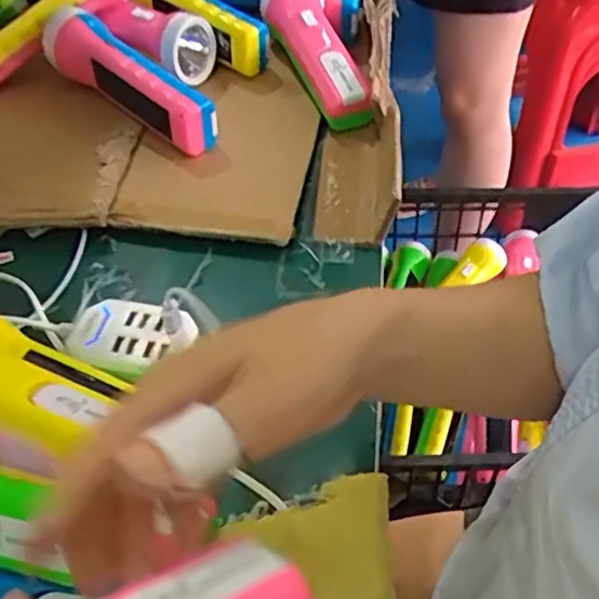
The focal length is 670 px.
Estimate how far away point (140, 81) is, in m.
0.52
